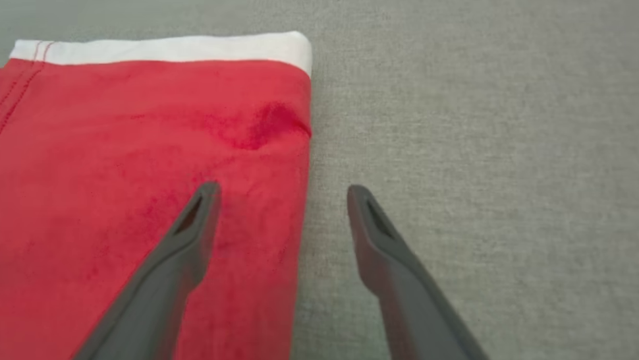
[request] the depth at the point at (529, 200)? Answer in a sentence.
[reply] Its depth is about 14.0 centimetres.
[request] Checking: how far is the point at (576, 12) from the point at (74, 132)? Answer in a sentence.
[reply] It comes to 26.8 centimetres.
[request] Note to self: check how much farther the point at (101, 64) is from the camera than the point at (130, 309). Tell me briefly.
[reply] 7.8 centimetres farther.
